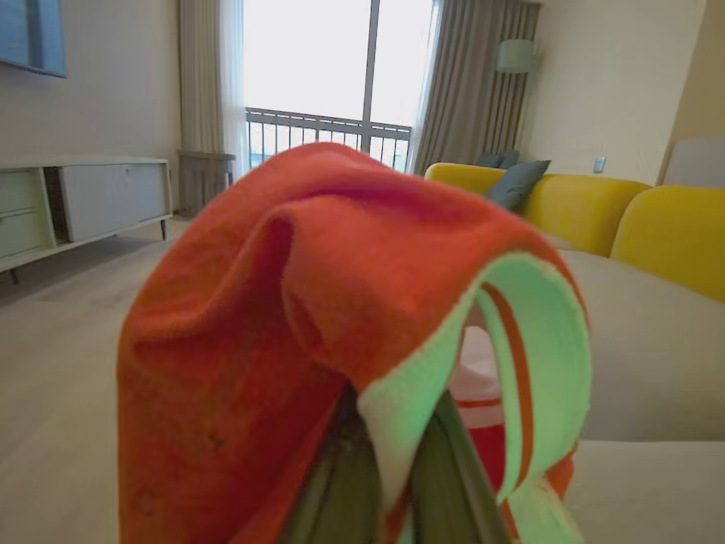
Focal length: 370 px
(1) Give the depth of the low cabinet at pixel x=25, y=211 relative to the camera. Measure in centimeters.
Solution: 150.8 cm
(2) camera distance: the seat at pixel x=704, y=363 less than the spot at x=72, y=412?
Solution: yes
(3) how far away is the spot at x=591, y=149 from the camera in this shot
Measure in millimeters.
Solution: 2488 mm
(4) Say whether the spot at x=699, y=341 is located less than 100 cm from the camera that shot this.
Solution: yes
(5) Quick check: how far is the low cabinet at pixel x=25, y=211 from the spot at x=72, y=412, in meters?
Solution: 0.988 m
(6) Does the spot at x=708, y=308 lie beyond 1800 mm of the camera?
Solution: no
